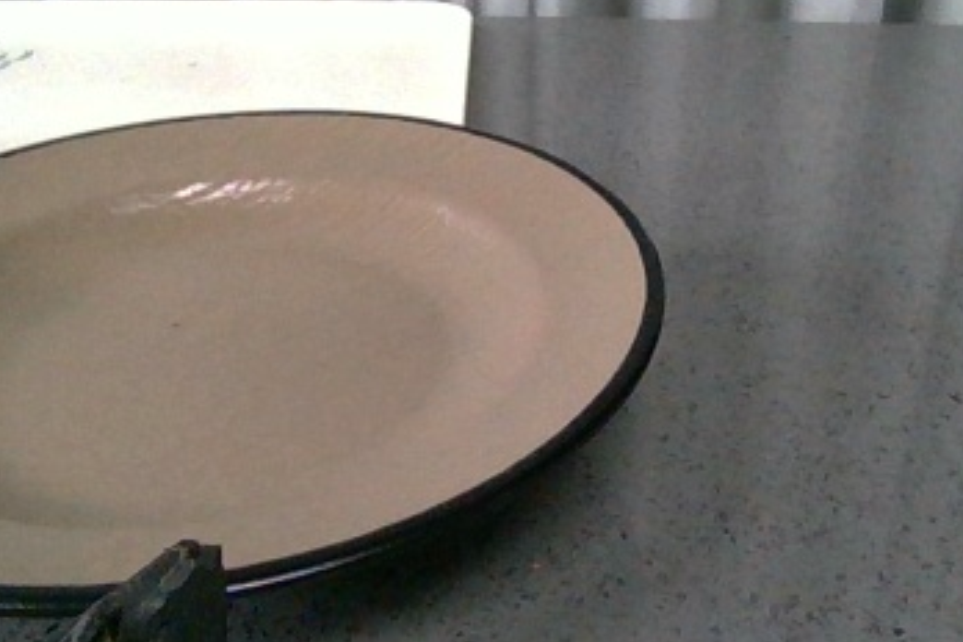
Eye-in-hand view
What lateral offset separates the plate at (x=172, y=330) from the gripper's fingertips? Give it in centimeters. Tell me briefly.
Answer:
It comes to 11.8 centimetres left.
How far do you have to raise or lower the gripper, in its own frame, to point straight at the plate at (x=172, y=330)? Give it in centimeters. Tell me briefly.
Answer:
Go 8.7 centimetres down.
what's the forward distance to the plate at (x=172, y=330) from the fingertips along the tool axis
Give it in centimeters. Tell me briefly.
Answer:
Roughly 19.4 centimetres.
